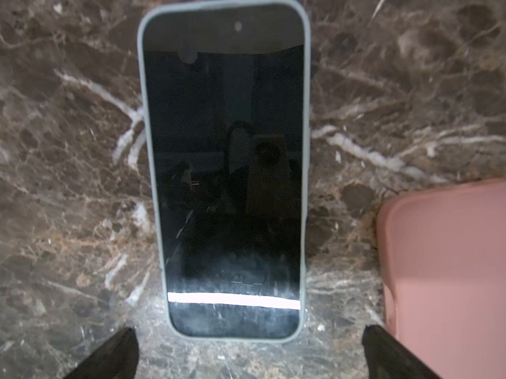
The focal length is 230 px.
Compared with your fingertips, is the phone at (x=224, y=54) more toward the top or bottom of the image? top
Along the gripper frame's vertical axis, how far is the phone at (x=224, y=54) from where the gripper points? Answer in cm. 9.8 centimetres up
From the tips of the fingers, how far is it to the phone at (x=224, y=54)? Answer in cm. 11.4 centimetres
